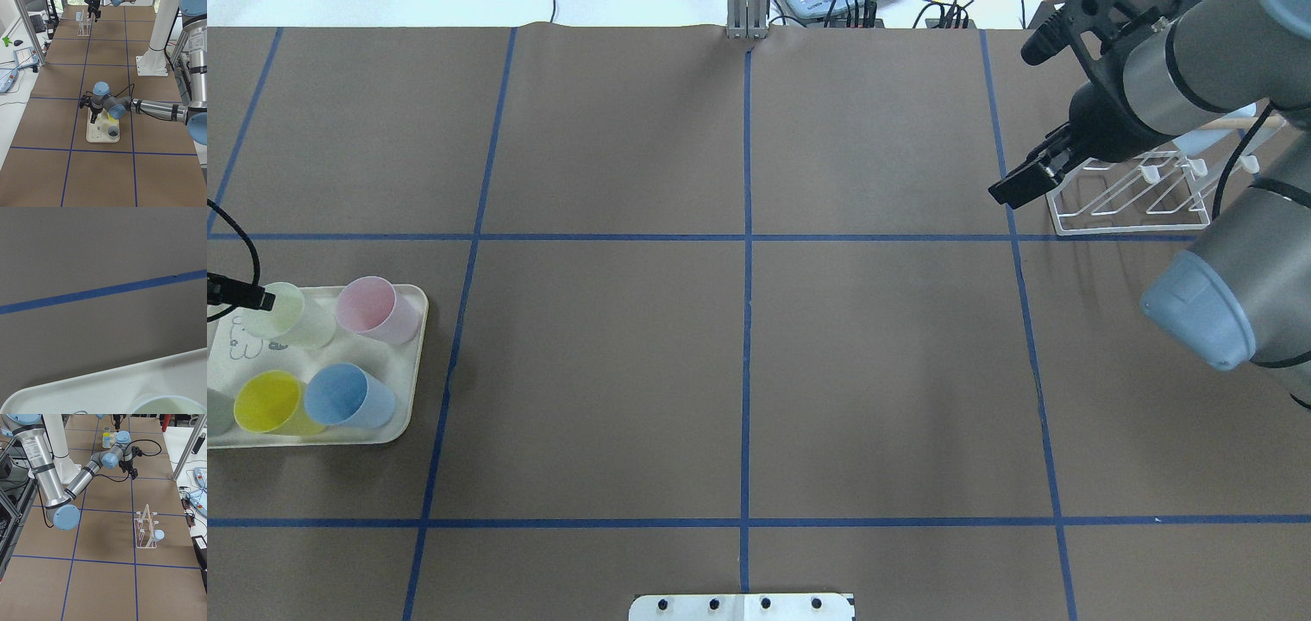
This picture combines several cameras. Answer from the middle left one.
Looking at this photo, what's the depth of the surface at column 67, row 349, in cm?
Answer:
Approx. 26.4 centimeters
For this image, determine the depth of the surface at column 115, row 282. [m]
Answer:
Approx. 0.276 meters
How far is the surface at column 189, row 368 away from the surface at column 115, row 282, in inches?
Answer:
Approx. 4.9 inches
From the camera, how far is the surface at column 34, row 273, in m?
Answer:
Approx. 0.284 meters
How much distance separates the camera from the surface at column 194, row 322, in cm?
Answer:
Approx. 26.2 centimeters
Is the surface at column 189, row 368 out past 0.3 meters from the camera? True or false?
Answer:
False
